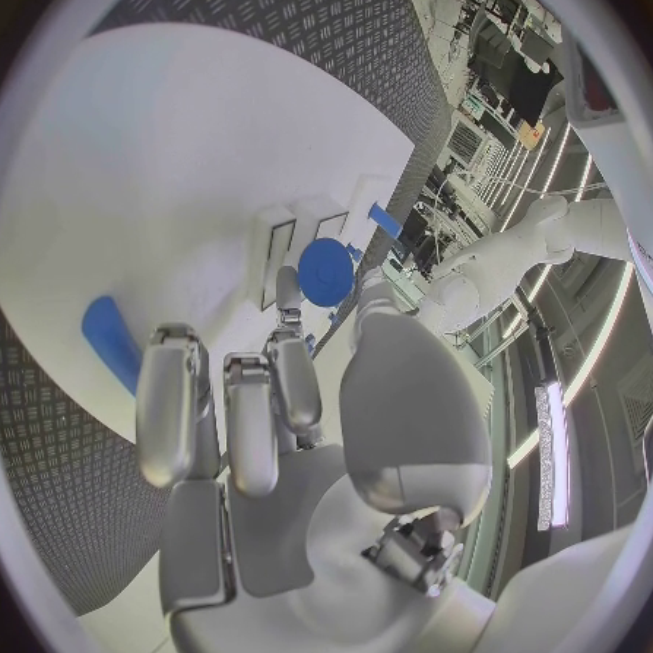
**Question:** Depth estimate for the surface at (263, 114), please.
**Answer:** 6 centimetres

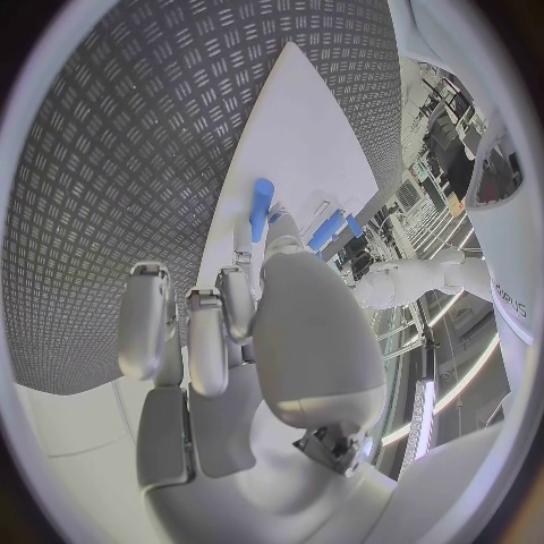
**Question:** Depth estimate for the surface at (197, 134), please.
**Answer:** 6 centimetres

